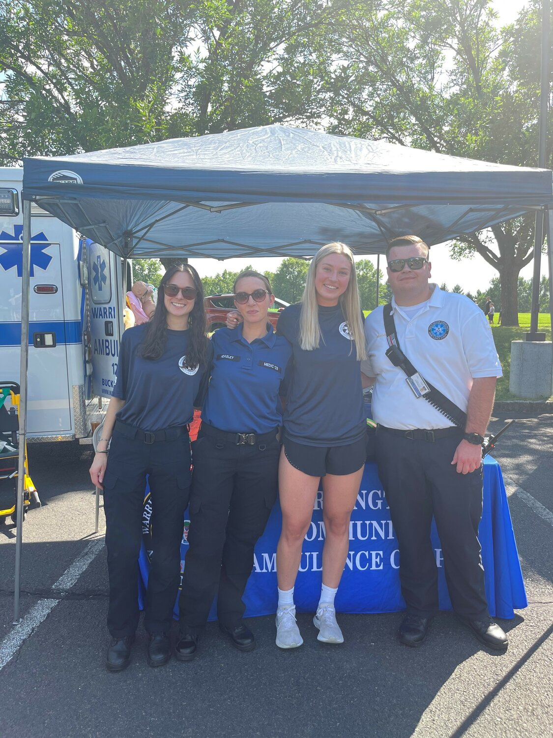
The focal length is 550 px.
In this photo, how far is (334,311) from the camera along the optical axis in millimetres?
2762

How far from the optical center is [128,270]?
6.72 meters

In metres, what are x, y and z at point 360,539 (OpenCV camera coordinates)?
(0.48, 0.97, 3.11)

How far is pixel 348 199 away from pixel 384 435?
1248 mm

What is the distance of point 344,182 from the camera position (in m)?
2.81

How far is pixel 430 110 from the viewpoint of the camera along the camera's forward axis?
46.4 ft

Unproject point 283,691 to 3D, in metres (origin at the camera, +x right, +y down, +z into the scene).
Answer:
(0.03, 1.45, 2.47)

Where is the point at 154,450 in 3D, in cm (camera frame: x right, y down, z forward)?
(-57, 38, 257)

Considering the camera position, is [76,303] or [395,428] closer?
[395,428]

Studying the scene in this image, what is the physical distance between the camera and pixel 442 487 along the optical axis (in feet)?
9.03

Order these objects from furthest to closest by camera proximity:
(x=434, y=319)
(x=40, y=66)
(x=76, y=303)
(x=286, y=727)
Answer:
(x=40, y=66)
(x=76, y=303)
(x=434, y=319)
(x=286, y=727)

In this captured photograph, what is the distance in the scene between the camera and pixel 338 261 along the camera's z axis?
8.75ft

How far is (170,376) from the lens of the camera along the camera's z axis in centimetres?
257

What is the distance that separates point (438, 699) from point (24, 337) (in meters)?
2.73

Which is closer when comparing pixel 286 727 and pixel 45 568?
pixel 286 727

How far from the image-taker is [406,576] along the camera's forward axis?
2953 mm

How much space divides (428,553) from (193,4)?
11.2m

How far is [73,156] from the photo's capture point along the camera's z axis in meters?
2.89

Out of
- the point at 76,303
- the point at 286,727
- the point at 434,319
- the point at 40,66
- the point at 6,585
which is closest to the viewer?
the point at 286,727

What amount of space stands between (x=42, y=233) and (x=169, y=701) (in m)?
4.18

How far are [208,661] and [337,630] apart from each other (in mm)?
666

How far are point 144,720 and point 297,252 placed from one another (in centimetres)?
453
